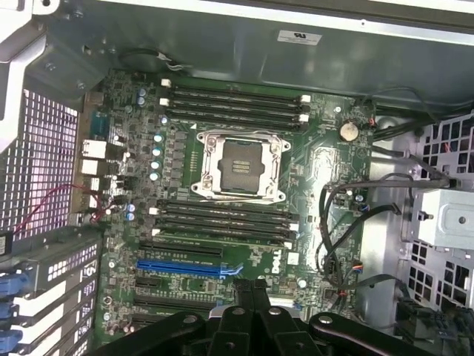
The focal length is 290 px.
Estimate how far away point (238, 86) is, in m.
0.32
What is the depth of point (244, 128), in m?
0.32
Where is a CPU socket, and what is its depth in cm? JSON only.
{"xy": [241, 161], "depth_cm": 31.9}
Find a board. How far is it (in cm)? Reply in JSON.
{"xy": [320, 159], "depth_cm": 32.3}
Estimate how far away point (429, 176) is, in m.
0.32
